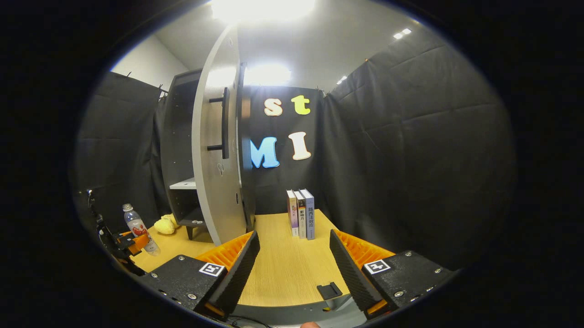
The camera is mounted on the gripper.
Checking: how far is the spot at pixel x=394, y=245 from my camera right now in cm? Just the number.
54.8
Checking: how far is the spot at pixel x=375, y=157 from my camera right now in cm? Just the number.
78.1
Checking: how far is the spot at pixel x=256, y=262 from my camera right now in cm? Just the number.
44.7
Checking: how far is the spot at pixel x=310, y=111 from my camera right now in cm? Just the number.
135.8
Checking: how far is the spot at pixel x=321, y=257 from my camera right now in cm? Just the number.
46.9
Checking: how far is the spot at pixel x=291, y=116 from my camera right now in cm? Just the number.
131.0
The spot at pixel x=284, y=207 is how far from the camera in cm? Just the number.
116.5
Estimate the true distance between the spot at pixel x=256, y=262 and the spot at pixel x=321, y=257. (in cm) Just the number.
26.0
